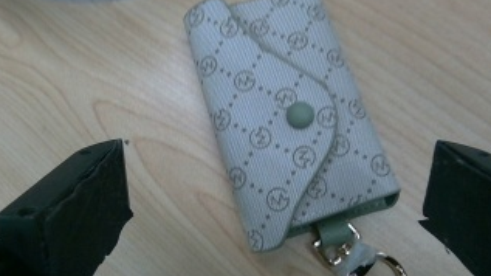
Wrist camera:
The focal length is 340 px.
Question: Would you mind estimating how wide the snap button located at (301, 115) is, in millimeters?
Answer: About 10 mm.

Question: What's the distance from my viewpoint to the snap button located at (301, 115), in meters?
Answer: About 0.129 m.

